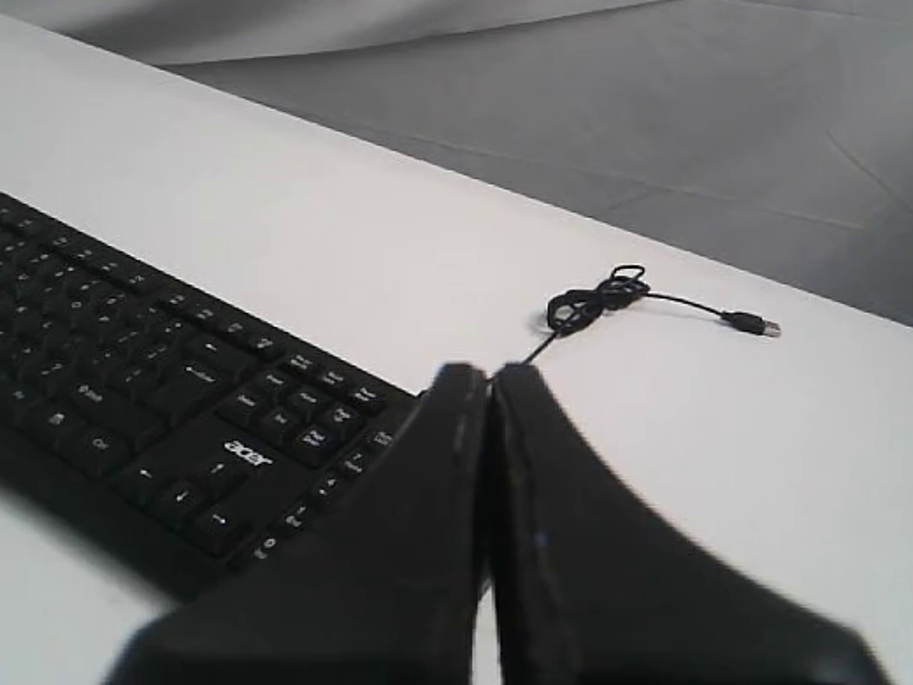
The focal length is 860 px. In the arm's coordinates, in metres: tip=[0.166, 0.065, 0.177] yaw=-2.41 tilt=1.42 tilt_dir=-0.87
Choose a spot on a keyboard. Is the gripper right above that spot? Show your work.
Keyboard: pixel (109, 367)
Going straight down, the gripper lands: below the picture
Offset right in the picture: about -0.129 m
Offset up in the picture: about 0.214 m
Picture right, in the arm's axes = (cos(yaw), sin(yaw)) = (cos(-2.41), sin(-2.41)) = (-0.744, -0.668)
Picture up, in the arm's axes = (-sin(yaw), cos(yaw)) = (0.668, -0.744)
Move = offset right * picture right + offset up * picture up = -0.129 * (-0.744, -0.668) + 0.214 * (0.668, -0.744) = (0.239, -0.073) m
New position = tip + move = (0.166, 0.065) + (0.239, -0.073) = (0.405, -0.008) m
Distance to move = sqrt(0.239^2 + (-0.073)^2) = 0.250 m
Lined up (within 0.02 m)? 0.250 >= 0.02, so no
